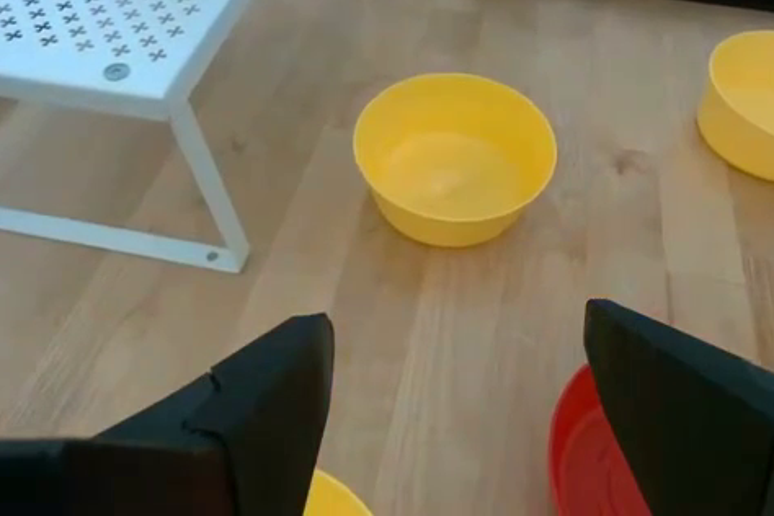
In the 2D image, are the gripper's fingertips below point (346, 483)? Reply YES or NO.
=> NO
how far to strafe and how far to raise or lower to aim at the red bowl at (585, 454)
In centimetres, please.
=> Right by 7.5 cm, down by 13.1 cm
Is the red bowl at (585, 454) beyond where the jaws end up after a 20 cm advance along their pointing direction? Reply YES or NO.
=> NO
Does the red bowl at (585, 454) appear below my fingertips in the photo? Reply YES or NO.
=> YES
